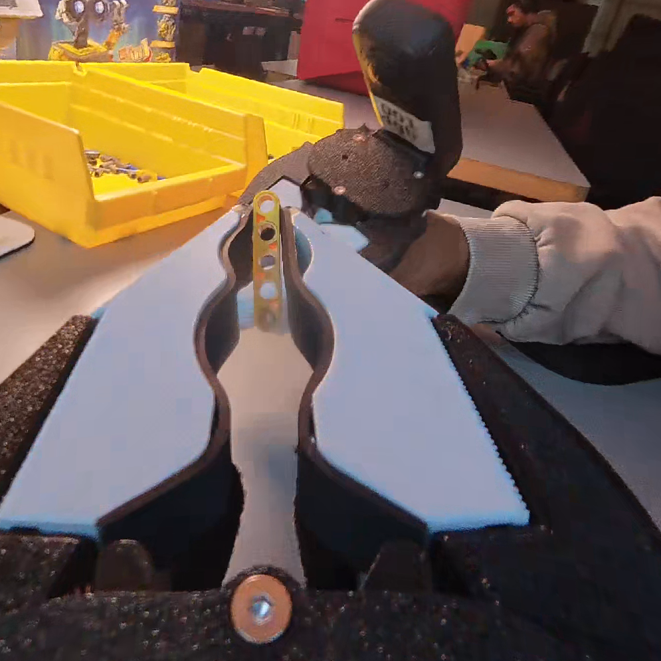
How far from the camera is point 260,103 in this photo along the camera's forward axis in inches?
29.56

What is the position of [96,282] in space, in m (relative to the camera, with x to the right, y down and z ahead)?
(-0.181, -0.039, 0.390)

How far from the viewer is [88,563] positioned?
6.2 centimetres

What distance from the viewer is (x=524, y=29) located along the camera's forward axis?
4481mm

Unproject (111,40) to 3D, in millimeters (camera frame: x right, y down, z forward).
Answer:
(-297, -392, 651)

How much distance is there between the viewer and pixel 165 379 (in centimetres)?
8.2

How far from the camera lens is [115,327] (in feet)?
0.298

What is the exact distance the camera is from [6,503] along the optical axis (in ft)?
0.212

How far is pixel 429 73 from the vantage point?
0.227 metres

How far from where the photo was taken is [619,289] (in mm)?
404

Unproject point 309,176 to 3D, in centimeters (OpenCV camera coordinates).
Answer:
(-1.3, -8.7, 28.8)

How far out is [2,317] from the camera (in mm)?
331
